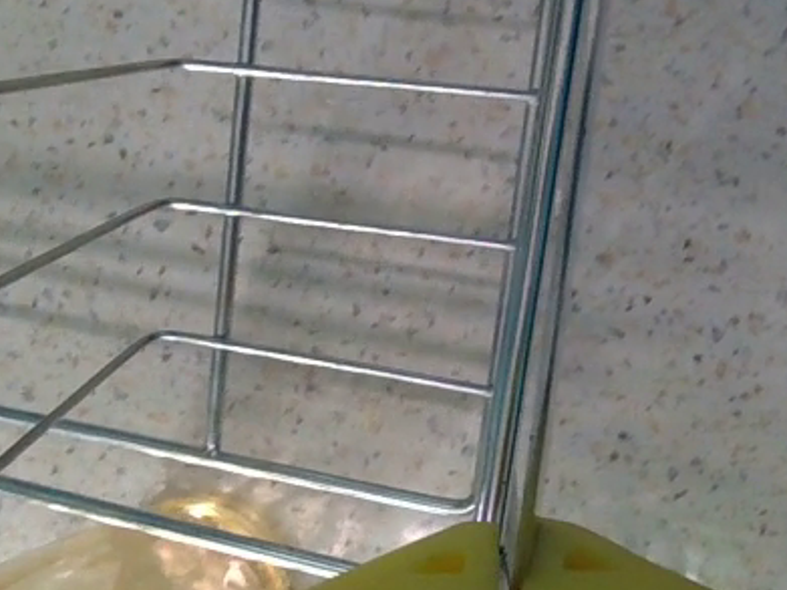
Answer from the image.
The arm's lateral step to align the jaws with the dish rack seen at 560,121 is 0.005 meters to the right.
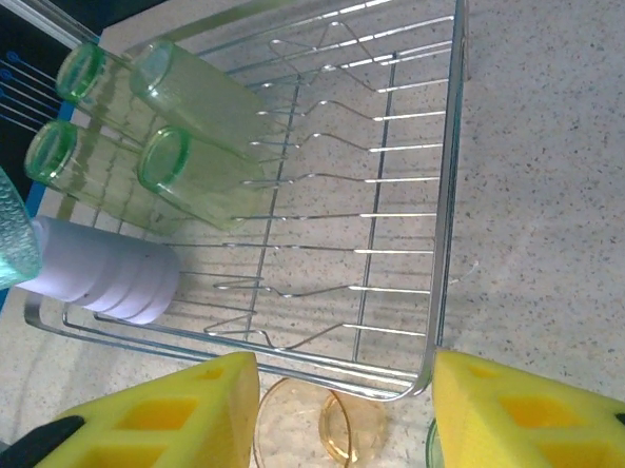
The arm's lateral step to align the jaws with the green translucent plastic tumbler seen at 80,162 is 0.231 meters to the left.
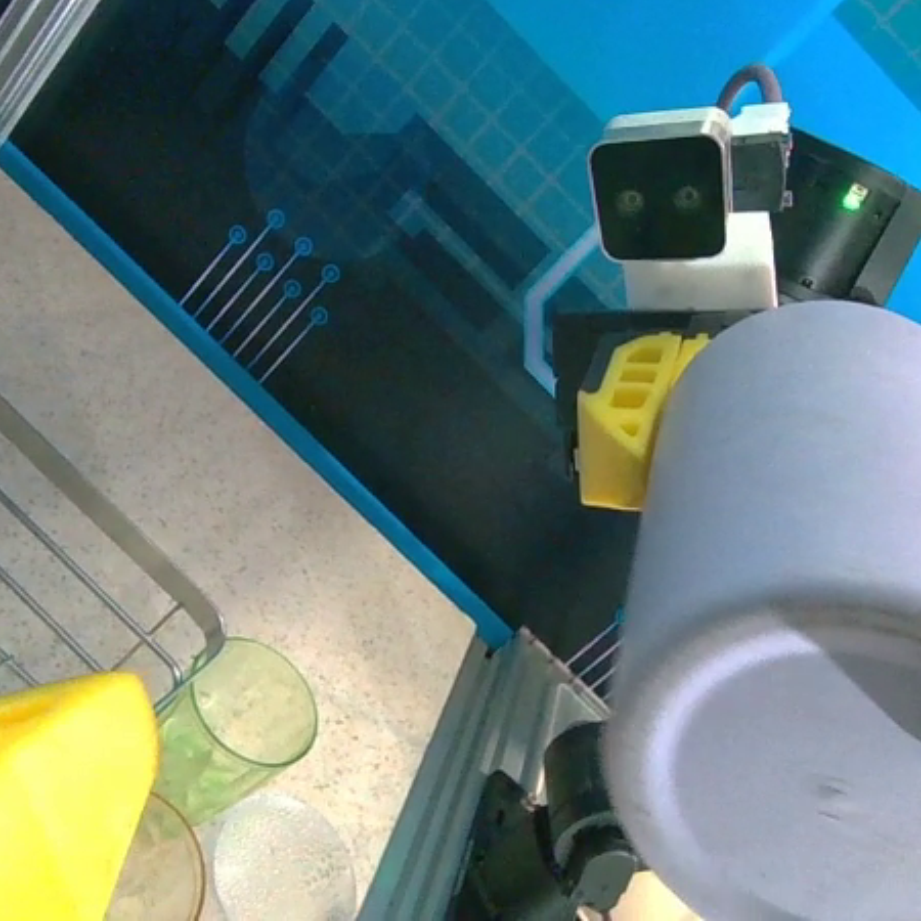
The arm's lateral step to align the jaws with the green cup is 0.159 meters to the left.
